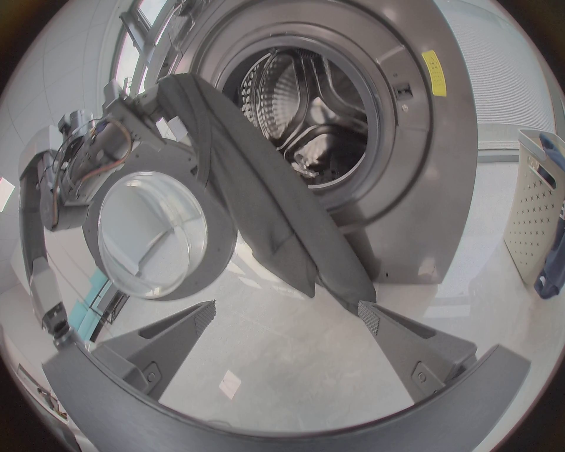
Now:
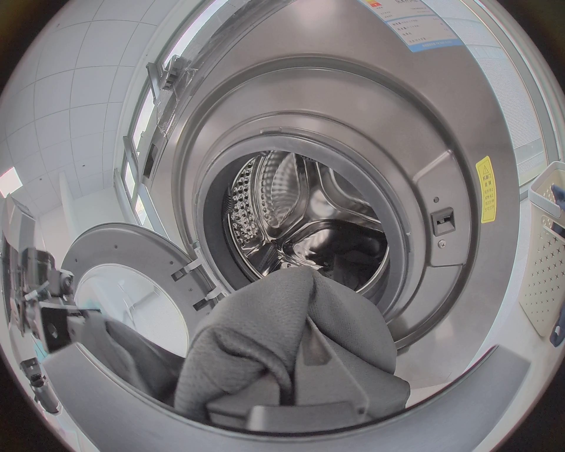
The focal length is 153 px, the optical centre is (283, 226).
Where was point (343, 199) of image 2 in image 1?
[341, 106]
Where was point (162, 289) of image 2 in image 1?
[182, 184]
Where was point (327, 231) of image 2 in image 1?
[326, 137]
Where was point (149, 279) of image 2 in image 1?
[170, 177]
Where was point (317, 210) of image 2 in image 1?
[316, 118]
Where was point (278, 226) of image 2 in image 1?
[279, 136]
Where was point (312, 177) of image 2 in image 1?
[311, 85]
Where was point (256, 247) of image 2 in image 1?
hidden
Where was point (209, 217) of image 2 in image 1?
hidden
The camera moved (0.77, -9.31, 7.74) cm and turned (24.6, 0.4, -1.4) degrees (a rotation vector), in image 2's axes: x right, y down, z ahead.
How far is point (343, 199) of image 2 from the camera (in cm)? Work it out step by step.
In image 1: (341, 106)
Lens distortion: too large to triangulate
Estimated depth ≈ 39.9 cm
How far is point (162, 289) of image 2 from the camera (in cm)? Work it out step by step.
In image 1: (182, 184)
Lens distortion: too large to triangulate
Estimated depth ≈ 24.7 cm
